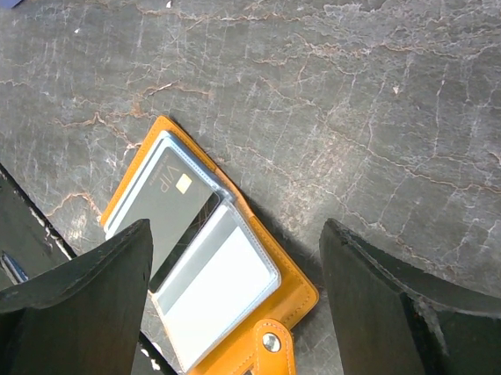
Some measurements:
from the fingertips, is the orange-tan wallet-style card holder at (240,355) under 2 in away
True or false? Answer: false
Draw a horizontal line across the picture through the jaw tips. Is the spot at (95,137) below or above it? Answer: above
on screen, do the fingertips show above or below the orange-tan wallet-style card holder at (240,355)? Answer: above
